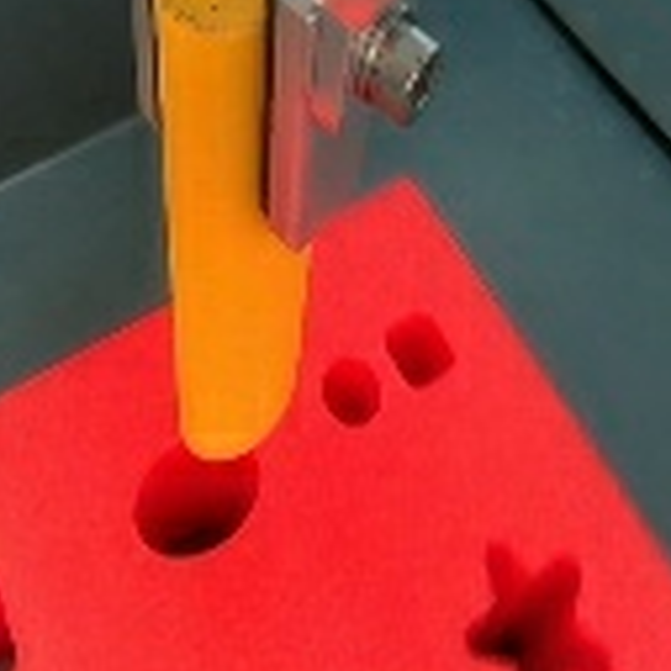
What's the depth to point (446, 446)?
I'd say 249 mm.
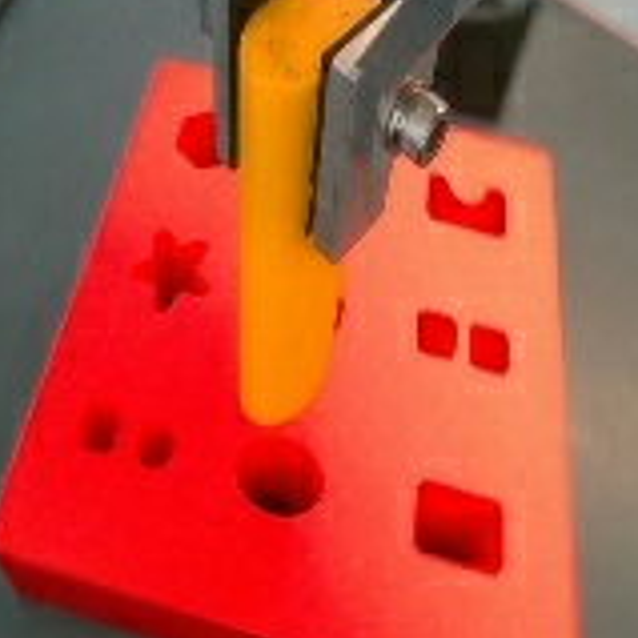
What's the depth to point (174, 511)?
I'd say 249 mm.
